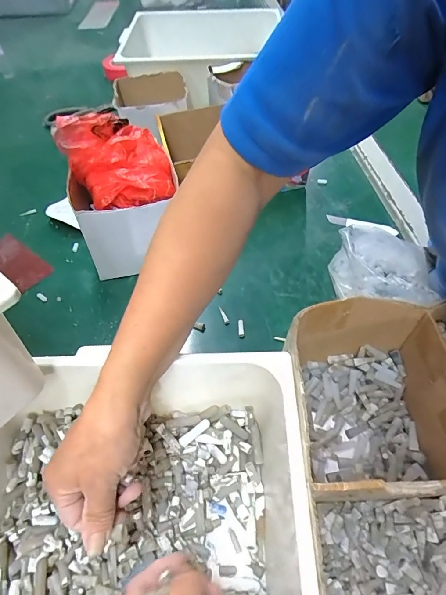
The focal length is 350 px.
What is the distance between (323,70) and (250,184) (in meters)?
0.085

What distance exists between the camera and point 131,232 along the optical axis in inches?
17.26

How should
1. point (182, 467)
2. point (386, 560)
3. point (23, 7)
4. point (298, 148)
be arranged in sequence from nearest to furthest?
point (298, 148)
point (386, 560)
point (182, 467)
point (23, 7)

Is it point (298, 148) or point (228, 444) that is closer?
point (298, 148)

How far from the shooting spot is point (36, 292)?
48.7 cm

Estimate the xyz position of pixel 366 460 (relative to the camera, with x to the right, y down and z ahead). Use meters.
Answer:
(0.135, 0.153, 0.325)

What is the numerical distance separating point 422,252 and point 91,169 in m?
0.439

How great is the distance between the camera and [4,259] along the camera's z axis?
54.2cm

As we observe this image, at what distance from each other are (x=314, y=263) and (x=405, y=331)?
19.8cm

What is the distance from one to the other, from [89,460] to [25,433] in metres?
0.150

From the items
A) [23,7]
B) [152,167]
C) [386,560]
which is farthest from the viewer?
[23,7]

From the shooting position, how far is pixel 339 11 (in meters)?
0.187

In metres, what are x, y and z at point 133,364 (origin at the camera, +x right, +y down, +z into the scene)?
(-0.063, 0.047, 0.244)

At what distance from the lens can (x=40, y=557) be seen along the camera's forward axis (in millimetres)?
285

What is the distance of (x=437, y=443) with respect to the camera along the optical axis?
0.969ft

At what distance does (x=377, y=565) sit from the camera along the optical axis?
0.886 ft

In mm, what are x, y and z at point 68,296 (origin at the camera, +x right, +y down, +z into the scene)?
(-216, -2, 482)

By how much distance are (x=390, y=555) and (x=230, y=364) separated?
0.195m

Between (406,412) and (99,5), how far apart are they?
1.515m

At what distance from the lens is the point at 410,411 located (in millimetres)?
332

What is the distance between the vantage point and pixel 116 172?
0.428m

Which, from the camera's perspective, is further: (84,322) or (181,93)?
(181,93)

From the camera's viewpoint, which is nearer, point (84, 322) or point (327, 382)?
point (327, 382)
